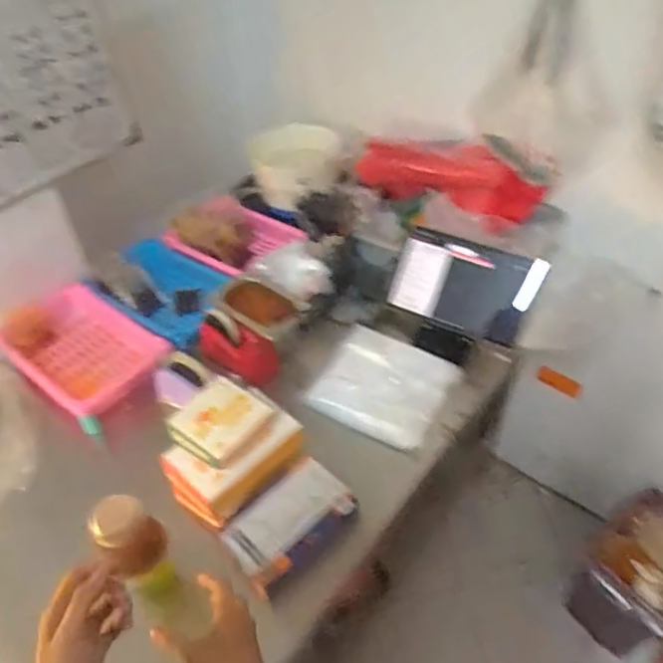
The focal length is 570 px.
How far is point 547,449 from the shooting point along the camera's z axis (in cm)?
155.2

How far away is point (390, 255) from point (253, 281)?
284 mm

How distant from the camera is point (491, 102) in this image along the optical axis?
3.879 ft

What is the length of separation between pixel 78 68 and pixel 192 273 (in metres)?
0.443

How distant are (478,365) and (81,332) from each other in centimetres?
78.4

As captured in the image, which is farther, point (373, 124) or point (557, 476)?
point (557, 476)

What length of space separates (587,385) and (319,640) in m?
0.961

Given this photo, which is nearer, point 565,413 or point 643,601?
point 643,601

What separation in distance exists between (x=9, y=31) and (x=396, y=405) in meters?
0.847

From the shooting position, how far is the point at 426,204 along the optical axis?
112.8 cm

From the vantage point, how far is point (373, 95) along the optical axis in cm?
116.9

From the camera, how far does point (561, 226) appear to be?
3.714 feet

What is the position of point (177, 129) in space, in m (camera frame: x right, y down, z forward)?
(-0.311, -0.407, 1.151)

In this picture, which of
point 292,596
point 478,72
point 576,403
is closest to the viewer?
point 292,596

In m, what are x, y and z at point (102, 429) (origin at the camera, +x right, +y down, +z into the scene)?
(-0.391, 0.167, 0.970)

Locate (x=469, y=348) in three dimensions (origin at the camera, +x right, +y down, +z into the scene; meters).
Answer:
(0.264, 0.033, 1.093)

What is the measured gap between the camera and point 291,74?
1092 mm

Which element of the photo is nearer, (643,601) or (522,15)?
(522,15)

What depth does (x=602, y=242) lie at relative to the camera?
1.075 meters

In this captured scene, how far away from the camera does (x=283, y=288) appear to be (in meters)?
1.099

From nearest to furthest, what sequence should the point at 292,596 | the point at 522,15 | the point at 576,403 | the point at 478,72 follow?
the point at 292,596 < the point at 522,15 < the point at 478,72 < the point at 576,403

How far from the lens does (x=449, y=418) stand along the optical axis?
98.0cm

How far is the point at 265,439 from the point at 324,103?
28.42 inches
